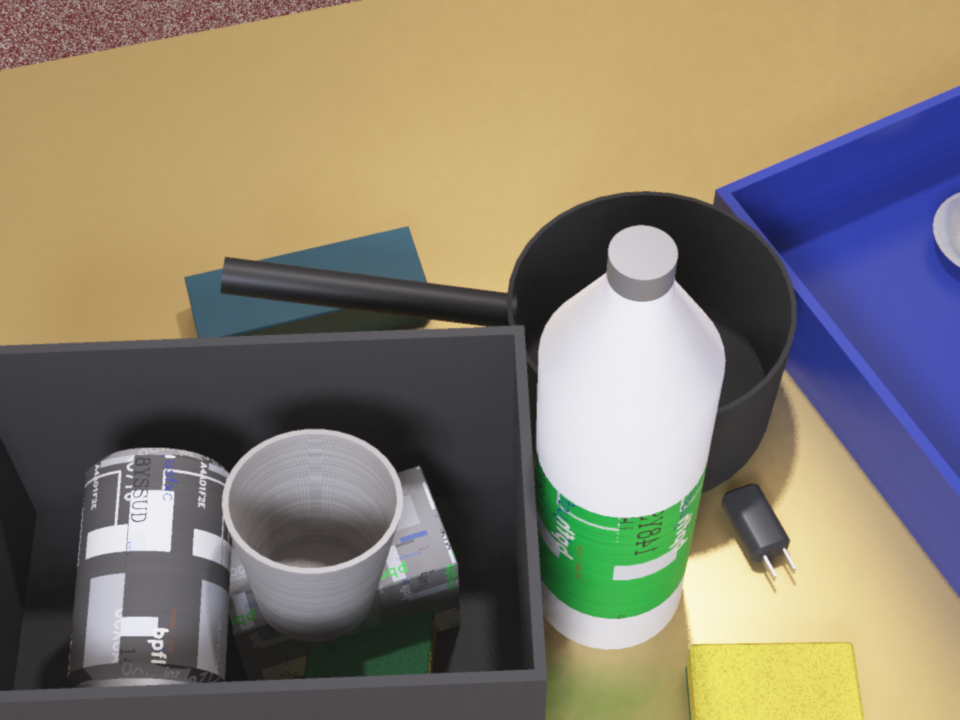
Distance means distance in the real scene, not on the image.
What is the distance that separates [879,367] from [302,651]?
0.410 metres

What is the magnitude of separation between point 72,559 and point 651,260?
1.460 feet

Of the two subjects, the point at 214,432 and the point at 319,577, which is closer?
the point at 319,577

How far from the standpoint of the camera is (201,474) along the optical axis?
84.5 centimetres

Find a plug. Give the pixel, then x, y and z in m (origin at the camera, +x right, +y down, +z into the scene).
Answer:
[757,526], at (0.163, 0.098, 0.966)

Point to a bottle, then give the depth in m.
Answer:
(623,444), 0.758 m

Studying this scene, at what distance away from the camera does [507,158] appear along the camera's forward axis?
3.788ft

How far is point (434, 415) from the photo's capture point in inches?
36.28

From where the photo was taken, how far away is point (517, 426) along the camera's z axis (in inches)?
33.96

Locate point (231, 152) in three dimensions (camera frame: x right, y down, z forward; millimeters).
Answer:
(-176, -147, 1161)

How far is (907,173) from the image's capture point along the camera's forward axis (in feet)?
3.699

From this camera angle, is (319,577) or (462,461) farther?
(462,461)

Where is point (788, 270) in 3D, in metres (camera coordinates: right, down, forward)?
(0.188, -0.055, 1.001)

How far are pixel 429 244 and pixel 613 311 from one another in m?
0.401

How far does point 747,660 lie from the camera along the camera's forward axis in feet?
2.962

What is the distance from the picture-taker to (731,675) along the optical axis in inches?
35.36

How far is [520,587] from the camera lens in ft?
3.020

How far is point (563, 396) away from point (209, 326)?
34.9 cm

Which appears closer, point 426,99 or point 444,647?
point 444,647
